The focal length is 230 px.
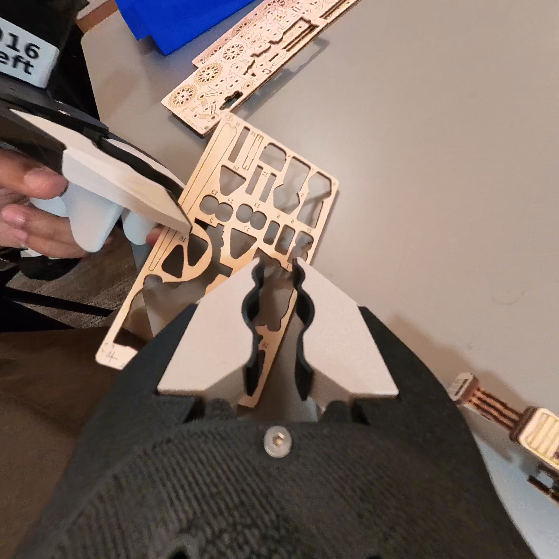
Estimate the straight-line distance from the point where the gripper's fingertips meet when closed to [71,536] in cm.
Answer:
13.2

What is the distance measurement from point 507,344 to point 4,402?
0.292 meters

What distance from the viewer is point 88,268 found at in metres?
1.241

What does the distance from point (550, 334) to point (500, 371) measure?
0.101 ft

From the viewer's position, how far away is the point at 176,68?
0.959 feet

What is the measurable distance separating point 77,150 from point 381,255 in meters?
0.176

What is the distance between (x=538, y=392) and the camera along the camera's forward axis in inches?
4.42

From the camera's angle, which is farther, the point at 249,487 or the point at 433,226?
the point at 433,226

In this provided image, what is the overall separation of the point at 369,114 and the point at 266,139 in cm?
10.5

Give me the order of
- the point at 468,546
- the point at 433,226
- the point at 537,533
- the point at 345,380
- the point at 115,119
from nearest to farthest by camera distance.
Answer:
the point at 468,546 → the point at 345,380 → the point at 537,533 → the point at 433,226 → the point at 115,119

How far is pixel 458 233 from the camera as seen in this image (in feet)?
0.478

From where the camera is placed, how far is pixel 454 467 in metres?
0.049

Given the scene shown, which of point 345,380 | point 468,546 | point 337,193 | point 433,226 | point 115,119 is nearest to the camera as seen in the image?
point 468,546

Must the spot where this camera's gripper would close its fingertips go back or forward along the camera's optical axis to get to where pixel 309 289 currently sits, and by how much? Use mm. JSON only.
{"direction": "back", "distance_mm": 50}

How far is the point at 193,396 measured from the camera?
6.3 cm

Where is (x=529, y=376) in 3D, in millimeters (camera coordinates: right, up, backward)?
(123, -48, -115)

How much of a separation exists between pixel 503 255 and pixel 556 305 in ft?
0.112

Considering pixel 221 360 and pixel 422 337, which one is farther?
pixel 422 337

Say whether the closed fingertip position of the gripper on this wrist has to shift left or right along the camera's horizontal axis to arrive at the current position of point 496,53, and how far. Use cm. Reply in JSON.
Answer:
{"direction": "right", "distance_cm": 16.7}

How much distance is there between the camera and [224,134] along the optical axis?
0.459 feet

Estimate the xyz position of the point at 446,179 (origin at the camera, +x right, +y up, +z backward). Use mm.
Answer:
(113, 67, -159)

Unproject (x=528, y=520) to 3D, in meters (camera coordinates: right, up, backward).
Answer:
(0.106, -0.103, -0.100)

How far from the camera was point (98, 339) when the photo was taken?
0.217 m

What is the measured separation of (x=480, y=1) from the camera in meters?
0.201

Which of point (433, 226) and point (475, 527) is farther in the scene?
point (433, 226)

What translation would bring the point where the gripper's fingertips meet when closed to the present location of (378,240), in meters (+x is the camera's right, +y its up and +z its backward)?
(0.067, 0.012, -0.004)

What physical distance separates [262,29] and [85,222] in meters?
0.279
